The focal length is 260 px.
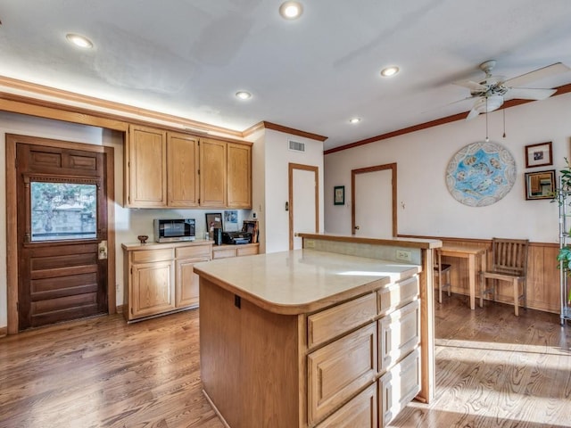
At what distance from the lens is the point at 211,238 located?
4094 millimetres

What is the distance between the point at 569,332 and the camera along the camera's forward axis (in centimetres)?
275

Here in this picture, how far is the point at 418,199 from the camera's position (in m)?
4.47

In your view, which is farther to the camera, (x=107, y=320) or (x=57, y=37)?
(x=107, y=320)

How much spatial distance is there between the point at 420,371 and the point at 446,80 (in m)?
2.90

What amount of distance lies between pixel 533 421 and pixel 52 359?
372cm

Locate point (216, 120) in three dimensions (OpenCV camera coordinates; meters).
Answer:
(-1.07, -1.44, 4.04)

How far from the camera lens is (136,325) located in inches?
122

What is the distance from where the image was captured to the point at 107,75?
105 inches

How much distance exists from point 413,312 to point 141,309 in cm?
304

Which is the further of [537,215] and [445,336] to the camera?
[537,215]

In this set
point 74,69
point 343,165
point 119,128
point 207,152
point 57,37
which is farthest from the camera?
point 343,165

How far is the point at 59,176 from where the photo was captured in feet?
10.3

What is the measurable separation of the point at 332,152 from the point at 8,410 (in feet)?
19.0

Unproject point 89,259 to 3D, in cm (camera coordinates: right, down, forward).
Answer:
(-249, 58, 333)

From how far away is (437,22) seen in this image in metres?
1.98

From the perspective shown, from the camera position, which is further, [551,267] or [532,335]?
[551,267]

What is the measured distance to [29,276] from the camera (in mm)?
2977

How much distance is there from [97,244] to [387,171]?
4745 millimetres

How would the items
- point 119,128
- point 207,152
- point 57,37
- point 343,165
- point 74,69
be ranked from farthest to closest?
point 343,165 → point 207,152 → point 119,128 → point 74,69 → point 57,37

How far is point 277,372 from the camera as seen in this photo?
115cm

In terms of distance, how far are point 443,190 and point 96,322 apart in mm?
5200

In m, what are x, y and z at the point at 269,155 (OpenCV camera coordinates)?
(-0.25, -0.92, 4.14)
